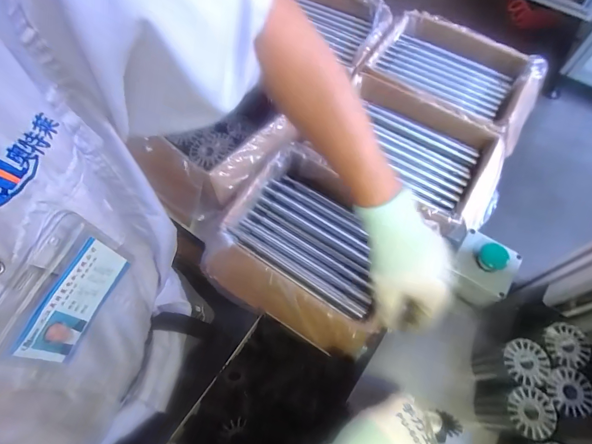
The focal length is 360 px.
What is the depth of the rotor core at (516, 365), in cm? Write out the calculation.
Opposite edges: (472, 359), (551, 367)
Actual size ≈ 9.9 cm
Size in the image = sqrt((551 - 472)^2 + (367 - 359)^2) = 79 px
Depth = focal length * actual size / size in the image = 360 * 9.9 / 79 = 45.1 cm
